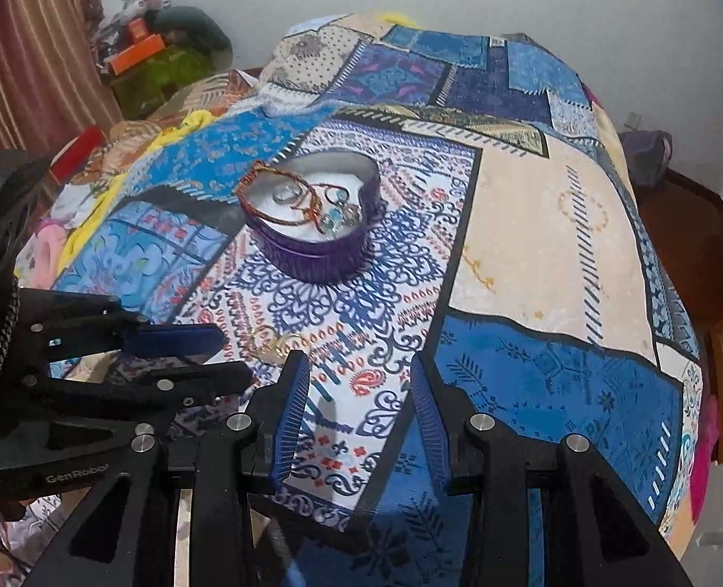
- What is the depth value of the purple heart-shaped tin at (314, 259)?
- About 18.4 centimeters from the camera.
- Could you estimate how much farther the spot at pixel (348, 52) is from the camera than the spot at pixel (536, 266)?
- 34.3 centimeters farther.
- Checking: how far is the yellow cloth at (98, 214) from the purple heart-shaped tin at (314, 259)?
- Approximately 49.0 centimeters.
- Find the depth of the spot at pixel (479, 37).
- Somewhere near 60.1 centimeters.
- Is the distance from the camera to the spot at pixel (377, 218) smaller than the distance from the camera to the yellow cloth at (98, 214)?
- yes
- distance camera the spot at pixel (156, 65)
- Depth: 103.8 centimeters.
